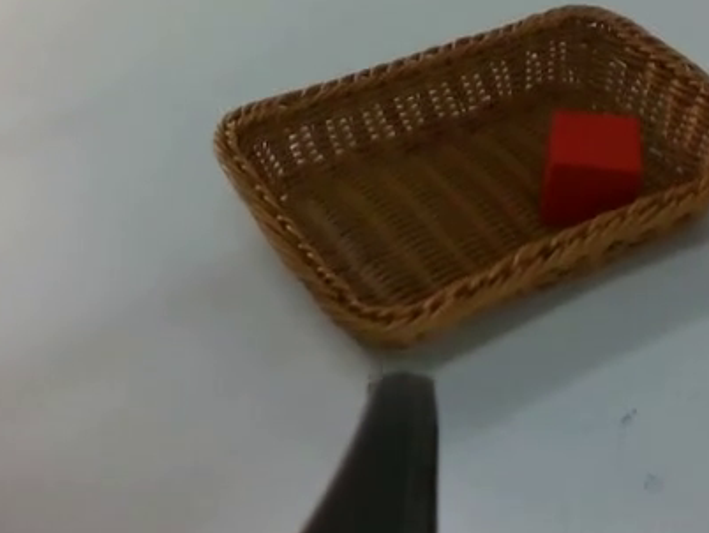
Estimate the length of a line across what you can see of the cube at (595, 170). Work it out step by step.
Real size ≈ 5.3 cm
Edges: (545, 167), (643, 174)
Size in the image = sqrt((643 - 545)^2 + (174 - 167)^2) = 98 px
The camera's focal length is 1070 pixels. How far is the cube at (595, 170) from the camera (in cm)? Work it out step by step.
Distance from the camera = focal length * real size / size in the image = 1070 * 5.3 / 98 = 57.9 cm
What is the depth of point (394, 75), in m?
0.657
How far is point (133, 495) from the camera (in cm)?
49.9
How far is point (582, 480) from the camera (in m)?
0.510
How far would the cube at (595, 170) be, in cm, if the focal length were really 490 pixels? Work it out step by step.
Distance from the camera = focal length * real size / size in the image = 490 * 5.3 / 98 = 26.5 cm
